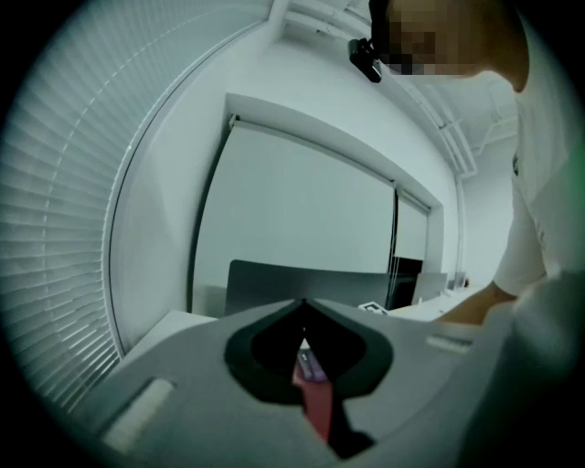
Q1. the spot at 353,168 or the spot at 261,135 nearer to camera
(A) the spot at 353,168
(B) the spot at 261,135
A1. (B) the spot at 261,135

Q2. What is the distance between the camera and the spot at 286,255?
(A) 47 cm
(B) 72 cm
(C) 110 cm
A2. (B) 72 cm

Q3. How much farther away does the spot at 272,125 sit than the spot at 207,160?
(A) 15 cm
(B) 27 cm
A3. (A) 15 cm

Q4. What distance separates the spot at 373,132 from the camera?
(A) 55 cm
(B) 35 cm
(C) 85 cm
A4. (C) 85 cm

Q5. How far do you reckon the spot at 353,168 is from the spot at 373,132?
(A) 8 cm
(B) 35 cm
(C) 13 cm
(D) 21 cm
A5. (B) 35 cm

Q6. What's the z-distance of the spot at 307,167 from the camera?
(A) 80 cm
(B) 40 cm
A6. (A) 80 cm

